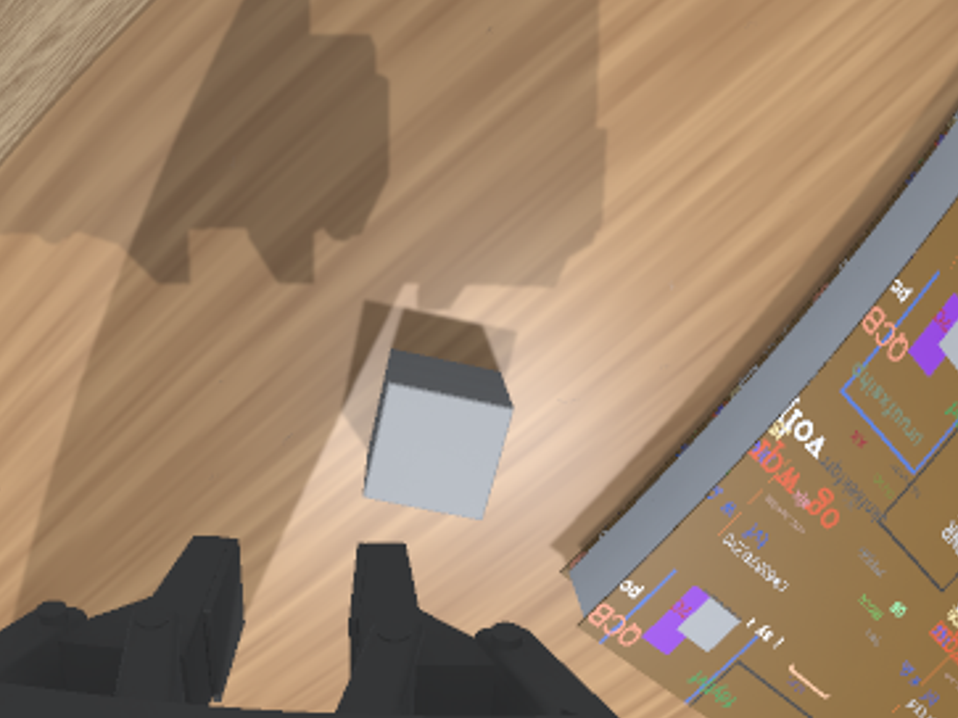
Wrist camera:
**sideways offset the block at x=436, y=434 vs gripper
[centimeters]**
2.5 centimeters right

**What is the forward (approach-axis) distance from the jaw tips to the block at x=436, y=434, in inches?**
2.5 inches

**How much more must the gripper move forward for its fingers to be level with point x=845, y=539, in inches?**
2.6 inches

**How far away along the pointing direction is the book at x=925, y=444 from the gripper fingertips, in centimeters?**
6.5 centimeters

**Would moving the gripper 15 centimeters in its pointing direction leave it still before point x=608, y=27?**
no

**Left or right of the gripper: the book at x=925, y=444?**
right

